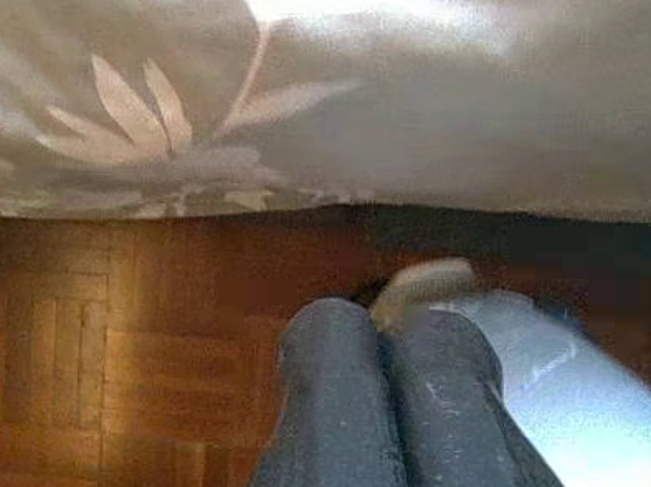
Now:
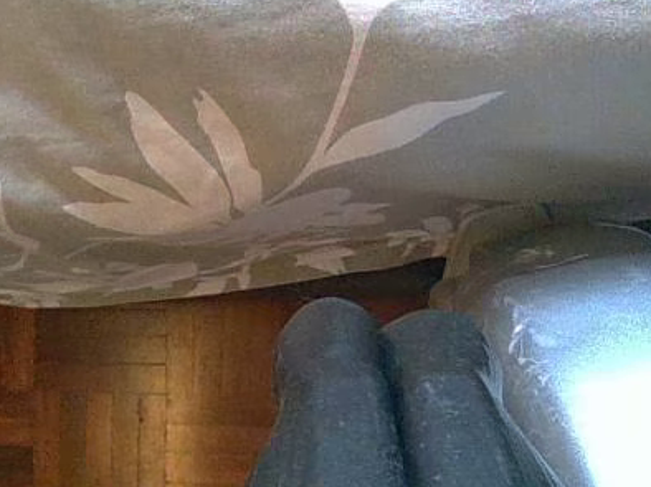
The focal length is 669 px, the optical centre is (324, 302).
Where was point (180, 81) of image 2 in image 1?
[134, 52]
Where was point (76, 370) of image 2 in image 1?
[23, 274]
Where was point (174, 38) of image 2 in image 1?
[130, 21]
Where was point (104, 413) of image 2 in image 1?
[50, 316]
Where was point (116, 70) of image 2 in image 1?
[85, 38]
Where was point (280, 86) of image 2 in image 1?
[207, 63]
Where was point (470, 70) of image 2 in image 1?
[341, 65]
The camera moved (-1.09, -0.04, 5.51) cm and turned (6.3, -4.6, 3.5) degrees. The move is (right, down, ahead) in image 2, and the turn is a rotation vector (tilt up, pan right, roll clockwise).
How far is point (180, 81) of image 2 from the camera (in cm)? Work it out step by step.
Same point in image 1: (134, 52)
Lens distortion: small
With the camera's turn undone = (134, 52) rotated by (-6.3, 4.6, -3.5) degrees = (184, 146)
Disparity in y = 146 - 81 = 65 px
Pixels from centre = 146 - 302 = -156 px
Depth = (focal length * move down - pixels from centre * move ahead) / disparity = (669 * (-0.04) - (-156) * 5.51) / 65 = (-26.76 - (-859.56)) / 65 = 832.8 / 65 = 12.8 cm
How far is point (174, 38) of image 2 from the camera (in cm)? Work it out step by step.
Same point in image 1: (130, 21)
Lens distortion: small
With the camera's turn undone = (130, 21) rotated by (-6.3, 4.6, -3.5) degrees = (180, 119)
Disparity in y = 119 - 38 = 81 px
Pixels from centre = 119 - 302 = -183 px
Depth = (focal length * move down - pixels from centre * move ahead) / disparity = (669 * (-0.04) - (-183) * 5.51) / 81 = (-26.76 - (-1008.33)) / 81 = 981.57 / 81 = 12.1 cm
